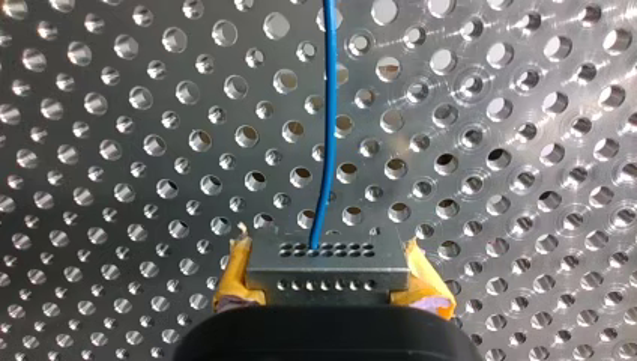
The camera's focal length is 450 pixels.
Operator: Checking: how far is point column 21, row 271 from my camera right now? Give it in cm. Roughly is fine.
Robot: ~23 centimeters.
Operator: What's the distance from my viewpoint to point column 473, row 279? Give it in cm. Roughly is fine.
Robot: ~20 centimeters.
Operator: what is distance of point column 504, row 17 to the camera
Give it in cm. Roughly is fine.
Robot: ~16 centimeters.
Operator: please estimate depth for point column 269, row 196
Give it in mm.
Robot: ~197 millimeters.
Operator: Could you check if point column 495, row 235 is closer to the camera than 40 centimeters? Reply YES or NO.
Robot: YES.
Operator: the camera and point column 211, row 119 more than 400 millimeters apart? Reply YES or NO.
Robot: NO.
